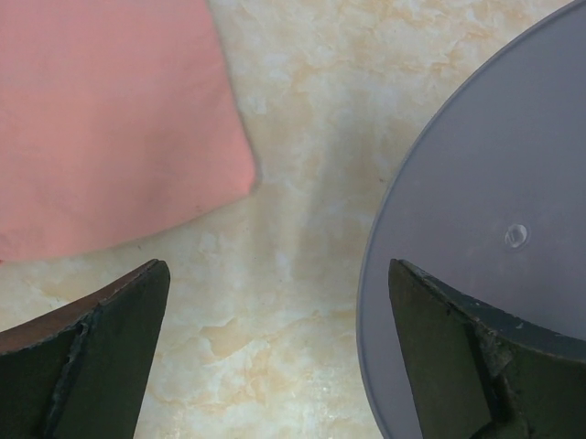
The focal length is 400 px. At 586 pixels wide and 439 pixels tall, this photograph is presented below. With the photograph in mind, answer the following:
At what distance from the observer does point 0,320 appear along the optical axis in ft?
0.909

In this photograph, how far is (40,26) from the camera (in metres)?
0.284

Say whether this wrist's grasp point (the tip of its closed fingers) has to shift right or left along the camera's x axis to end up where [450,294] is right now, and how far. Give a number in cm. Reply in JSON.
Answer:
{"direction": "right", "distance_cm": 5.1}

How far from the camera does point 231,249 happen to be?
331 mm

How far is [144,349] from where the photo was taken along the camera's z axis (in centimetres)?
12.2

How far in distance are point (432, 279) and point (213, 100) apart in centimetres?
25.0

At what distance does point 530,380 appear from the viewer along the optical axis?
0.068m

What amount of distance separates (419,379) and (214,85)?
0.912 ft

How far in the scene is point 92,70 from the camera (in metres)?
0.293

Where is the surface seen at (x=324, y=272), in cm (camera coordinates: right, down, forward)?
(2.7, 4.7, 35.2)

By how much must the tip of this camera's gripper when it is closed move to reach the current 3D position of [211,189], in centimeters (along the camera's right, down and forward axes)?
(-5.9, -4.3, 16.3)

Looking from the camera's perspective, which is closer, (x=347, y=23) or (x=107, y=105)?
(x=107, y=105)

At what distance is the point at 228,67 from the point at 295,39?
72 millimetres

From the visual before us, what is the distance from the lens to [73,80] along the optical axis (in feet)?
0.942

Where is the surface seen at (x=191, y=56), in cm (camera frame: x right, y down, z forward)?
(-8.3, -13.4, 32.0)

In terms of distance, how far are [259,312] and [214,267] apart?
0.053m

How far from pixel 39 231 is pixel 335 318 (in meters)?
0.243

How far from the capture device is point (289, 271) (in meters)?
0.343

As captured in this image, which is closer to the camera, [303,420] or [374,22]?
[303,420]

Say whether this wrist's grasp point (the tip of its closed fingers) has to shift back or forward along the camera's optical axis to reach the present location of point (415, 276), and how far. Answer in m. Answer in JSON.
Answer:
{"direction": "back", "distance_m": 0.019}

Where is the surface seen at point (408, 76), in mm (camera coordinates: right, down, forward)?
(116, -145, 403)

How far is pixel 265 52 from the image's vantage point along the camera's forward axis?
362mm

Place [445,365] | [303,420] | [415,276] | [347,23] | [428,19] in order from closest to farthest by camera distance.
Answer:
1. [445,365]
2. [415,276]
3. [303,420]
4. [347,23]
5. [428,19]

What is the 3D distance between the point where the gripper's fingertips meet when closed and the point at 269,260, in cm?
19.1

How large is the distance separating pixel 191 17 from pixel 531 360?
1.135 feet

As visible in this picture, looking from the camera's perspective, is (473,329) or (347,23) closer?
(473,329)

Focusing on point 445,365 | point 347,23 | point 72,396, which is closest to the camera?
point 72,396
